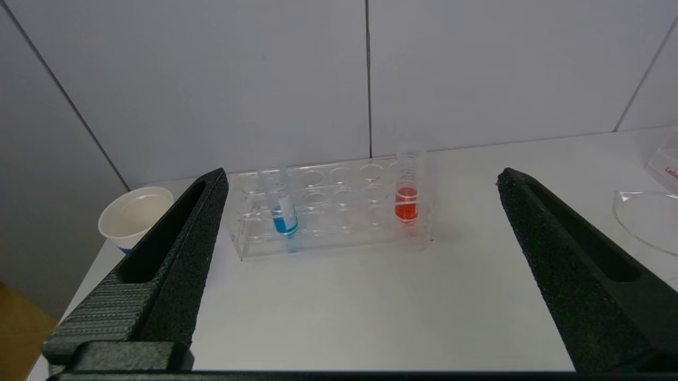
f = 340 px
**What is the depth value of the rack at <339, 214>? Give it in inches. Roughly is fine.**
Estimated at 18 inches.

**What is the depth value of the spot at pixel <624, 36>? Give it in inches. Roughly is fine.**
Estimated at 17 inches.

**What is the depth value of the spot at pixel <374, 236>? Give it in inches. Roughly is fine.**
Estimated at 17 inches.

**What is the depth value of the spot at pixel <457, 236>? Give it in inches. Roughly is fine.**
Estimated at 17 inches.

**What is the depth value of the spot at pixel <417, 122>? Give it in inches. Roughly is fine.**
Estimated at 21 inches.

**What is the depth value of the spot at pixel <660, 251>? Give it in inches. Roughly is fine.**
Estimated at 15 inches.

